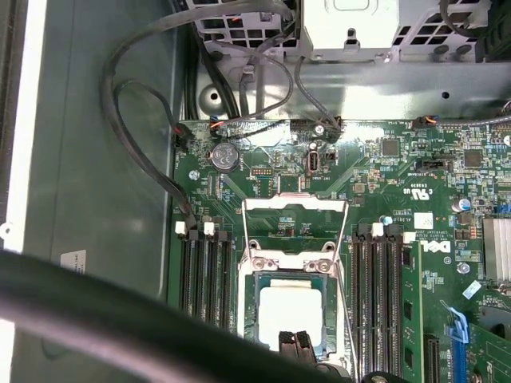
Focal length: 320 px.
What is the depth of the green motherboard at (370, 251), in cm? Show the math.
Actual size ~ 22.7 cm
Opposite edges: (170, 251), (487, 251)
Size in pixels = 487 - 170 = 317 px
Depth = focal length * actual size / size in pixels = 320 * 22.7 / 317 = 22.9 cm
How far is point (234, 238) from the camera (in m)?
0.234
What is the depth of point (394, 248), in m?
0.218
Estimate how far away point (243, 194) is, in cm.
23.7
